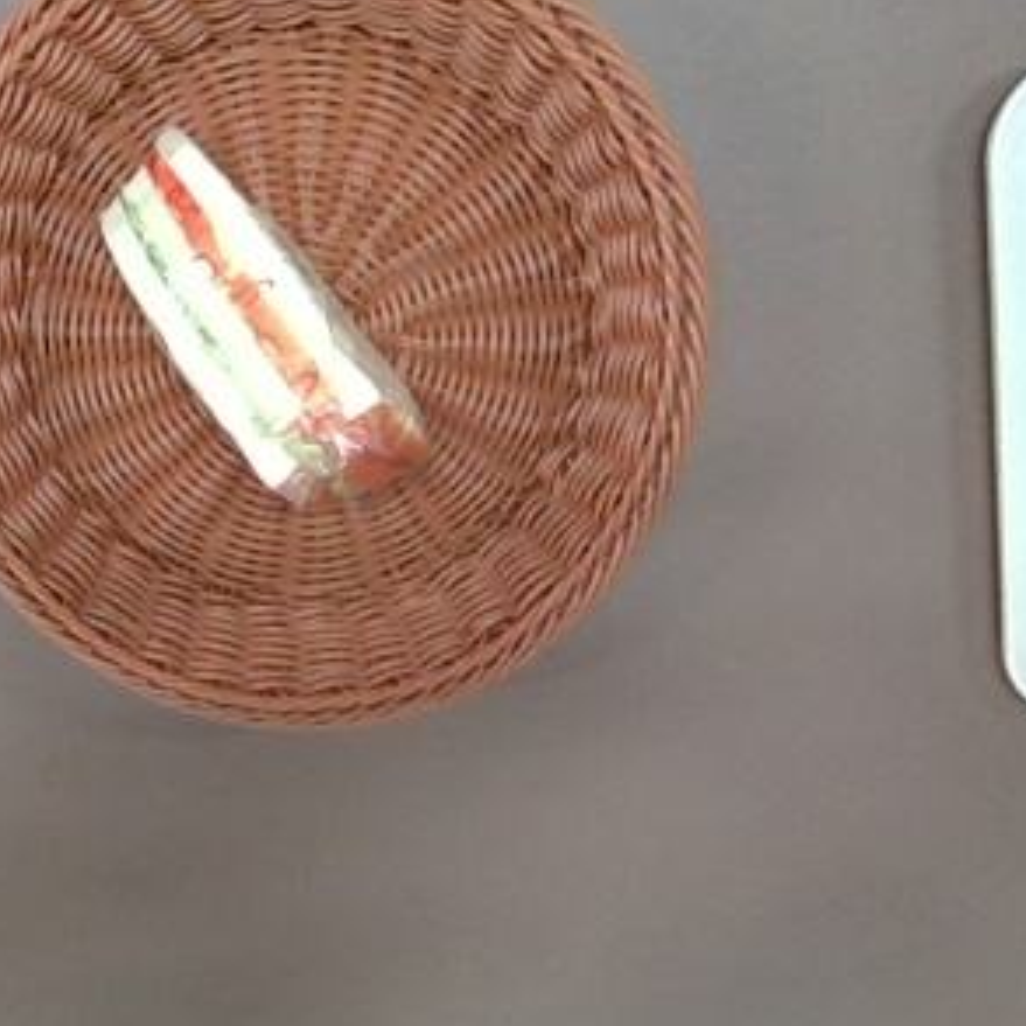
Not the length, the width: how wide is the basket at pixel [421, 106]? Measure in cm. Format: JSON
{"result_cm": 28.9}
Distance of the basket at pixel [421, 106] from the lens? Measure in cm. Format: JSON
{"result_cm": 50.0}
